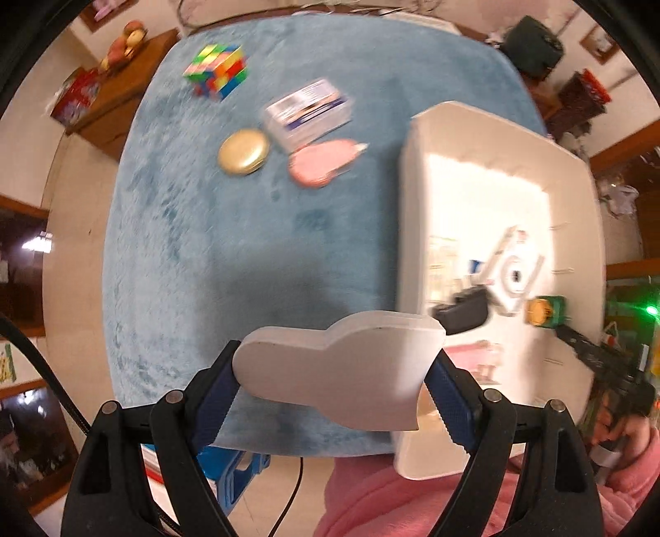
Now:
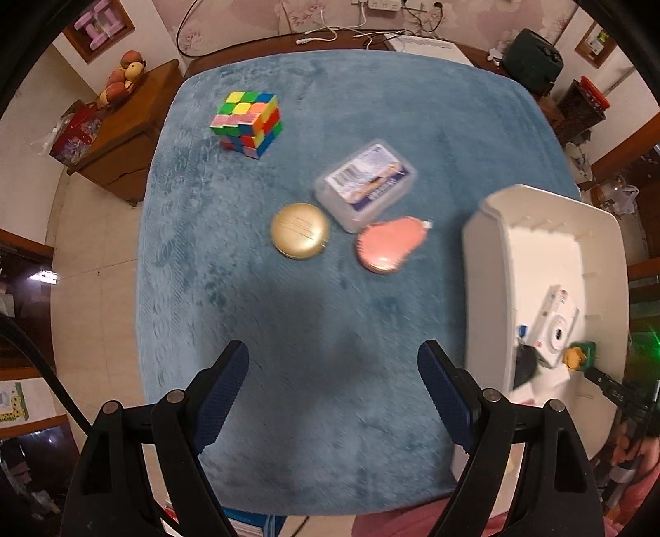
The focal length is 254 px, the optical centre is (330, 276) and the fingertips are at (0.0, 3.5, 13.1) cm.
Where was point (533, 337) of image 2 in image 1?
[485, 275]
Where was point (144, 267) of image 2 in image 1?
[118, 193]
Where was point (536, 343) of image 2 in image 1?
[486, 281]
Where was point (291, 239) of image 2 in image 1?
[233, 158]
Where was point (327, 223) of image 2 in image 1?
[267, 145]
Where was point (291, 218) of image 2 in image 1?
[237, 142]
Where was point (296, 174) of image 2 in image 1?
[251, 110]
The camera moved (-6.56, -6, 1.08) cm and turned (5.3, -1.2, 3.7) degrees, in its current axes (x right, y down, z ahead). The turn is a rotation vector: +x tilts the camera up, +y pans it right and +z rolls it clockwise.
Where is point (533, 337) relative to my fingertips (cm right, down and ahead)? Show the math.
Match in image 1: (485, 275)
Lens distortion: too large to triangulate
Depth: about 21.4 cm
Right of the camera: about 23.0 cm
Down from the camera: about 6.9 cm
Offset = (right, down, depth) - fingertips = (23.0, 6.9, 21.4) - (0.0, 3.5, 13.1) = (23.0, 3.4, 8.3) cm
Is that point where the fingertips would close? no
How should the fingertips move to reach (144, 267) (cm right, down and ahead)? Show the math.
Match in image 1: (118, 193)
Lens distortion: too large to triangulate
Depth: about 24.2 cm
Right of the camera: about -22.1 cm
Down from the camera: about -1.0 cm
Offset = (right, down, depth) - fingertips = (-22.1, -1.0, 24.2) - (0.0, 3.5, 13.1) = (-22.1, -4.5, 11.1) cm
Is that point where the fingertips would close? no
